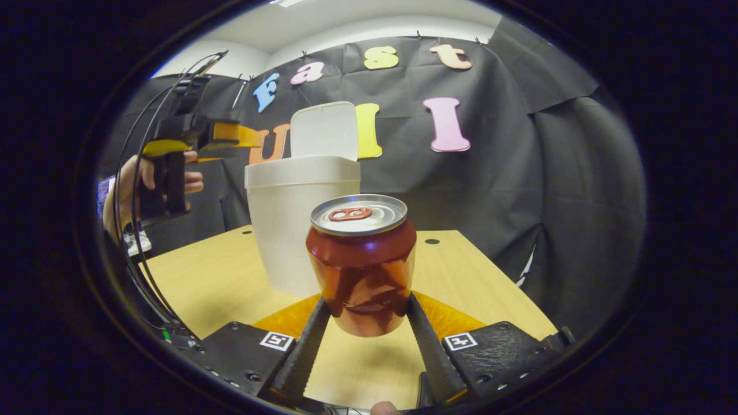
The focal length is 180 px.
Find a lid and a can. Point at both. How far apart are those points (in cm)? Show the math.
Lid: pixel (354, 215), depth ≈ 9.3 cm
Can: pixel (360, 242), depth ≈ 8.1 cm
Difference in the image plane ≈ 1.4 cm
Depth difference = 9.3 - 8.1 = 1.2 cm
Total distance = √(difference in the image plane² + depth difference²) = √(1.4² + 1.2²) = 1.8 cm
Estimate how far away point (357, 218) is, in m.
0.090
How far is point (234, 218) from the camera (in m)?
0.990
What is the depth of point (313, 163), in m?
0.256
